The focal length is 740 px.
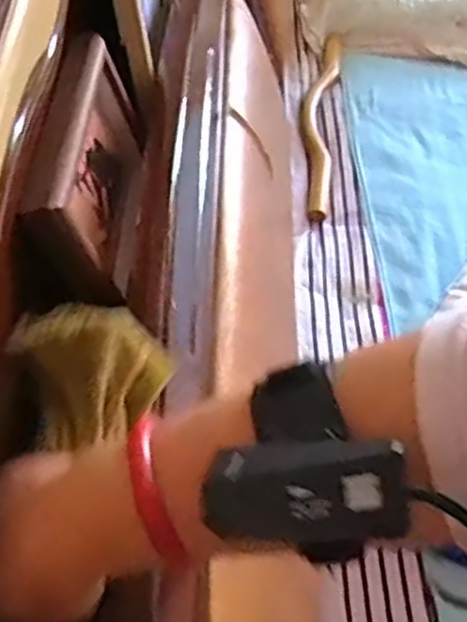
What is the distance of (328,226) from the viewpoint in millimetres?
972

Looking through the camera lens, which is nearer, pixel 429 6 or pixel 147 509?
pixel 147 509

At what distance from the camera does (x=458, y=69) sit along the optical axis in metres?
1.20

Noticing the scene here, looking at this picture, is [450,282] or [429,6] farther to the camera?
[429,6]

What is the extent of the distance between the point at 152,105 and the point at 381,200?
1.497ft

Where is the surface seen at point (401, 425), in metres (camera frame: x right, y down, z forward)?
(0.064, 0.043, 0.281)

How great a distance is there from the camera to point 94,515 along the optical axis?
0.34 meters

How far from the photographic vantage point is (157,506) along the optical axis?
31.0 cm

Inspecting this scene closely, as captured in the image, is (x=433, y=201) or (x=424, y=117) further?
(x=424, y=117)

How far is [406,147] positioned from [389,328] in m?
0.33

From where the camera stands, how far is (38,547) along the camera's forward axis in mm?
337

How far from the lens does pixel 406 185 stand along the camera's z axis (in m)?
1.03

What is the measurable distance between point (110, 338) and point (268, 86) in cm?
57.3

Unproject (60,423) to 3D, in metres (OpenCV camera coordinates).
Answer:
(-0.095, 0.061, 0.412)

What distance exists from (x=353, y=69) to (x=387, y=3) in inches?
5.55

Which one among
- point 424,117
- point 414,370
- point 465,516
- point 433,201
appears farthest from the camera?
point 424,117

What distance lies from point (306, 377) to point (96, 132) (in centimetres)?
36.8

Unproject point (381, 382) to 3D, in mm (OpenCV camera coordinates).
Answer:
(58, 28, 293)

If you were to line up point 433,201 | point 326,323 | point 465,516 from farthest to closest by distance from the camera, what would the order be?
point 433,201, point 326,323, point 465,516

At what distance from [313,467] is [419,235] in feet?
2.53

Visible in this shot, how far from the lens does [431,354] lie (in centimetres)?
28.0

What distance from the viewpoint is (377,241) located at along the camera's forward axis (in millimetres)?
957

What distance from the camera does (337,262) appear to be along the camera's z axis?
0.94m
